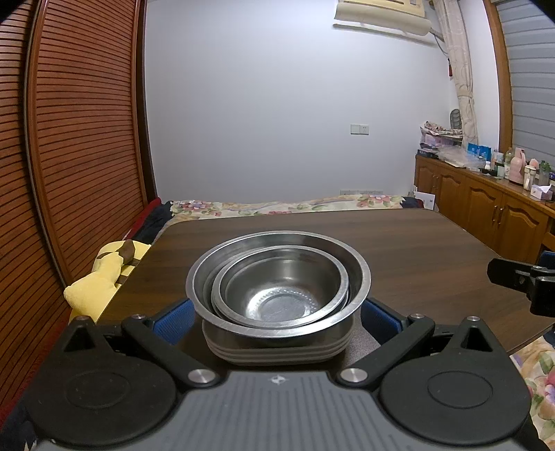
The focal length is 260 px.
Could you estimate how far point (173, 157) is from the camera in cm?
214.7

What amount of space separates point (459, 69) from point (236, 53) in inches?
77.12

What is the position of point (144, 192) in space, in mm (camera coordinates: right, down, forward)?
(-724, -257, 1233)

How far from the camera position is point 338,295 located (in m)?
0.219

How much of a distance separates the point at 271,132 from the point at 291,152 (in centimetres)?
25.7

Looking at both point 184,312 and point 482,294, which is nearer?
point 184,312

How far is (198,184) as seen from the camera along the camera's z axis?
226.5 cm

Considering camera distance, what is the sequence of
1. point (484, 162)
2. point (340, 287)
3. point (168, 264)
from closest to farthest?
point (340, 287), point (168, 264), point (484, 162)

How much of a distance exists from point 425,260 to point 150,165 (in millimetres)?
1354

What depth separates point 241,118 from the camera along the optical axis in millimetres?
2026

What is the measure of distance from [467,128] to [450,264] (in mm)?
2077

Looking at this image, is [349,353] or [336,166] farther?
[336,166]

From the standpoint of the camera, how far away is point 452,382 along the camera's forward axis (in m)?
0.048

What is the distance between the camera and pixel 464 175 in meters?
1.466

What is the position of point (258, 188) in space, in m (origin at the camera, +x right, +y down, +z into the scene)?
(-0.192, -0.468, 2.299)

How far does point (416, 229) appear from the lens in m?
0.505

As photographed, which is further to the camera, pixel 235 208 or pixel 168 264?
pixel 235 208

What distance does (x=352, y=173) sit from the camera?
2.247 metres

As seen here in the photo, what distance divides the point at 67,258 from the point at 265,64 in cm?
203.2

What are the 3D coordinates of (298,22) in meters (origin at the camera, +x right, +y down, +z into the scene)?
(0.162, -1.902, 1.639)

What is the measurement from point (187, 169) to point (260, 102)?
89.0cm

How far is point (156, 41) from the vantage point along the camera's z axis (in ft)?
5.391

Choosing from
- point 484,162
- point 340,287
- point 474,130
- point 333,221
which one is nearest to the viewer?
point 340,287
